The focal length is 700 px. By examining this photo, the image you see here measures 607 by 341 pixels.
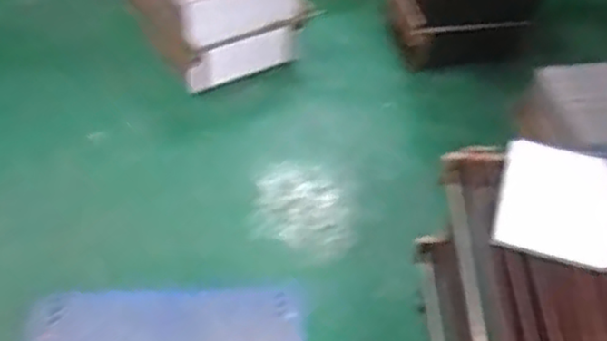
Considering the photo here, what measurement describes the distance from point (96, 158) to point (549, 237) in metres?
1.389

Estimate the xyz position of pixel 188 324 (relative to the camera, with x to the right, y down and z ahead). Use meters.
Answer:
(-0.248, 0.335, 1.514)

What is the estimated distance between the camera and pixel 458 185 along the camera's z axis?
4.966ft

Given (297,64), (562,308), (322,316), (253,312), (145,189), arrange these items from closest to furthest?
1. (562,308)
2. (253,312)
3. (322,316)
4. (145,189)
5. (297,64)

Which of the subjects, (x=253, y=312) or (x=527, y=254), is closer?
(x=527, y=254)

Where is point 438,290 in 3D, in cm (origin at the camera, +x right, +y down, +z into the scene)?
(33.0, 29.2, 165.1)

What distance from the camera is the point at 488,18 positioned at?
260.3 cm

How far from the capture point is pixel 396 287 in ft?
6.285

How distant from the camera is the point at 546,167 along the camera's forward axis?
1.457 metres

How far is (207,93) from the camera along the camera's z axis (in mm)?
2561

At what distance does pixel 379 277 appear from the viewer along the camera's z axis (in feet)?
6.411

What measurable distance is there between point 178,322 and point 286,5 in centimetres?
133.1

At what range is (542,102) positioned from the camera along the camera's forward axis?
1988 mm

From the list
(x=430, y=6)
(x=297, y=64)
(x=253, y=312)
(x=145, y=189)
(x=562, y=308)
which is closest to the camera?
(x=562, y=308)

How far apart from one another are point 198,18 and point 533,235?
149.1 cm

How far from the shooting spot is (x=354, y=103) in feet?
8.592

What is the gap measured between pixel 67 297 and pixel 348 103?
4.512 ft

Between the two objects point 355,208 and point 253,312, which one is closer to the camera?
point 253,312

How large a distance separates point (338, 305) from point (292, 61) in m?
1.178

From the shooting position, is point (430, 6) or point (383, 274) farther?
point (430, 6)

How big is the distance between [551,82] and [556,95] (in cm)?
5.3

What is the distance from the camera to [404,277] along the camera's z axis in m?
1.932

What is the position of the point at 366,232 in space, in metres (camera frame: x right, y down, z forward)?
(0.188, 0.185, 2.043)
